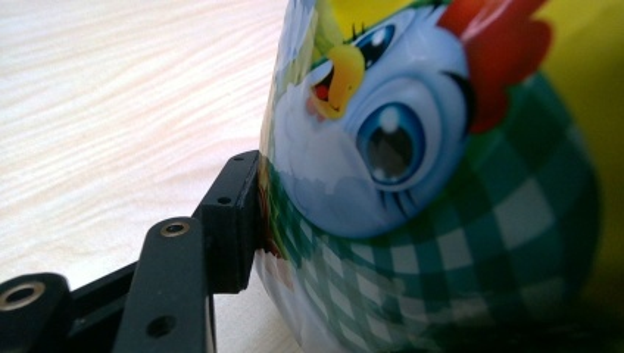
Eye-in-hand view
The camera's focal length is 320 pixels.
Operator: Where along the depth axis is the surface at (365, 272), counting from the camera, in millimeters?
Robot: Its depth is about 65 mm.
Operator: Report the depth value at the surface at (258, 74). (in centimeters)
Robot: Estimated at 24 cm.
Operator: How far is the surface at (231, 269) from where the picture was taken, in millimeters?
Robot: The depth is 86 mm.
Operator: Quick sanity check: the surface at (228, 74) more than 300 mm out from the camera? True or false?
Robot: false
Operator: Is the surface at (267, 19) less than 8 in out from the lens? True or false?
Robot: false
